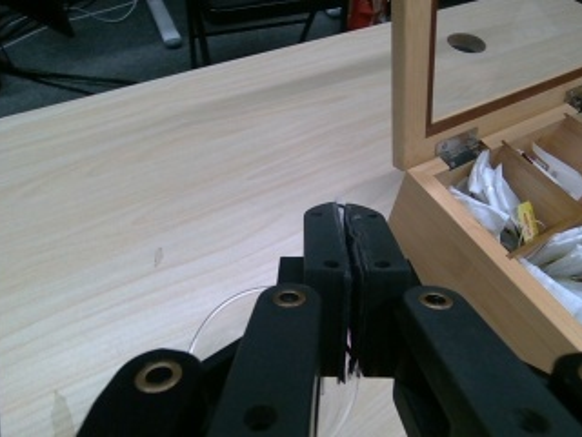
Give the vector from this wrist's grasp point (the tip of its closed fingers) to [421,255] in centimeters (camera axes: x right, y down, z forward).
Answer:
(7.8, 1.9, 16.4)

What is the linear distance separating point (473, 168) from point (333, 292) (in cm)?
21.8

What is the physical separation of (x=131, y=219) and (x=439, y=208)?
0.768 ft

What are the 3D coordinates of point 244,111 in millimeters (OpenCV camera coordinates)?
(-47, -109, 408)

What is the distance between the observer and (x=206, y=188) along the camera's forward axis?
34.3 centimetres

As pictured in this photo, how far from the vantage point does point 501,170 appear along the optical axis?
25.4cm

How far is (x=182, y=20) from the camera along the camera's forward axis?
1.84 meters

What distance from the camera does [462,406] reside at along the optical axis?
52mm

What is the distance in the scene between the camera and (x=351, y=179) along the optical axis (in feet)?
1.16

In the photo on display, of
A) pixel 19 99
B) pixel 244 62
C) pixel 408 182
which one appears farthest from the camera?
pixel 19 99

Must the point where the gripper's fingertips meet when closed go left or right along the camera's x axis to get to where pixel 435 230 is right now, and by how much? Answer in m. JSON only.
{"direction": "right", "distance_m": 0.079}

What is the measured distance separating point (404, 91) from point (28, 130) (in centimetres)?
35.4

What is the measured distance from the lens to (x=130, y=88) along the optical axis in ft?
1.41

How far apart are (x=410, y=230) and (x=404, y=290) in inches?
8.10

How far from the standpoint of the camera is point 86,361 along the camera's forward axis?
0.833ft

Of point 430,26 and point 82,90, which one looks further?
point 82,90

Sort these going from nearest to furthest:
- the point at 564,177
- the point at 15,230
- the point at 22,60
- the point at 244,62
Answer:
the point at 564,177, the point at 15,230, the point at 244,62, the point at 22,60

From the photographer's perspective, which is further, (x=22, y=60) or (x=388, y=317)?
(x=22, y=60)

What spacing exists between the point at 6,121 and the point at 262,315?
43.7 cm

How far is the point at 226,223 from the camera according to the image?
1.051 feet

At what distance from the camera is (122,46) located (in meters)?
1.71

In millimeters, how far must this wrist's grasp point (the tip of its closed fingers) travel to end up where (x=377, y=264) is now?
29

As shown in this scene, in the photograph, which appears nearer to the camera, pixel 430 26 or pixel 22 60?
pixel 430 26

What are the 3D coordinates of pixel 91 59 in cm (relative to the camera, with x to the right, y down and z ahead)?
(-81.8, -65.5, 165.1)

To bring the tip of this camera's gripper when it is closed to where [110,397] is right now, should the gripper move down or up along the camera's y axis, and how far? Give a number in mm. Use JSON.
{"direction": "down", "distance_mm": 17}

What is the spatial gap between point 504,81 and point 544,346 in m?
0.18

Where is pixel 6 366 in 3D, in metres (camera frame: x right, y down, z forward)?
(-0.178, 0.093, 0.253)
